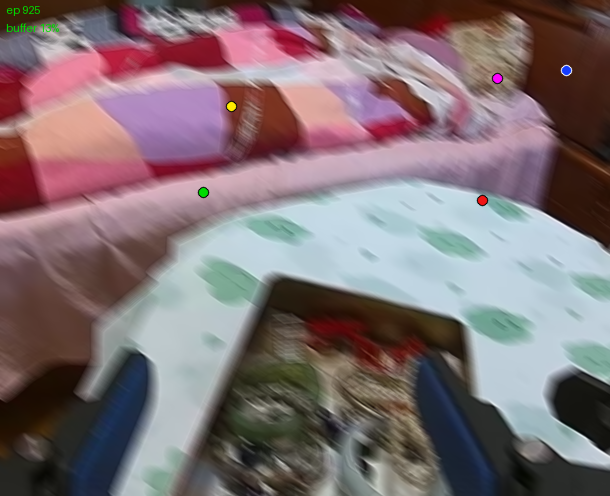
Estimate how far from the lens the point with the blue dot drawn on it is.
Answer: Around 138.7 cm.
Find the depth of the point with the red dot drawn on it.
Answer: Around 54.1 cm.
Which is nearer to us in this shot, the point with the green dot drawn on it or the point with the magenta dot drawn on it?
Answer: The point with the green dot drawn on it.
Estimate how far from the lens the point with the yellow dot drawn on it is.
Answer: Around 88.0 cm.
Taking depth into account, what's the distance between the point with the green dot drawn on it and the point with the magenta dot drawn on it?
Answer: Around 122.6 cm.
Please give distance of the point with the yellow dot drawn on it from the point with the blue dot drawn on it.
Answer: Around 131.7 cm.
